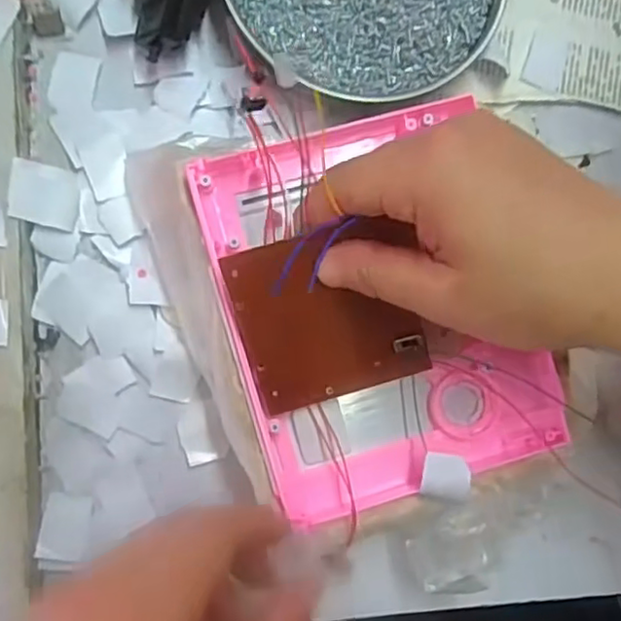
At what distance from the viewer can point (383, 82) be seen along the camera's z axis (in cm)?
32.1

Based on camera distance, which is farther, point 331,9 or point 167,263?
point 331,9

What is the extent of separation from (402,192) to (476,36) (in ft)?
0.493

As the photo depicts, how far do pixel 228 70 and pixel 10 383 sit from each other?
18.1 cm

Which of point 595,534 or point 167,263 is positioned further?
point 595,534

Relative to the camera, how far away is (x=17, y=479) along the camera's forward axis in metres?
0.286

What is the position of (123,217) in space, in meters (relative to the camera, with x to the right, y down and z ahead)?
(-0.088, -0.043, 0.310)

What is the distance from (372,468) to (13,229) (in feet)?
0.639

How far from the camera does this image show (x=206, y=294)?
28.3cm

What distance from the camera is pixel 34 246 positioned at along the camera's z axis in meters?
0.305

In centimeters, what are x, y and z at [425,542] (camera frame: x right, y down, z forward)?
(5.3, 10.8, 29.1)

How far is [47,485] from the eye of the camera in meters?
0.301

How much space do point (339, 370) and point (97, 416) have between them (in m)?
0.118

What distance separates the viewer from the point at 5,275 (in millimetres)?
292

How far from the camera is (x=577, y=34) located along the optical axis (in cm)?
34.8

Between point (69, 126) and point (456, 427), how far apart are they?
9.03 inches

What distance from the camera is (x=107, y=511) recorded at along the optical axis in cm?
30.2

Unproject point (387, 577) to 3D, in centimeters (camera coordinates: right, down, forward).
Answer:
(3.8, 13.3, 31.3)

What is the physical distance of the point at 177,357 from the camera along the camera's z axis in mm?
301
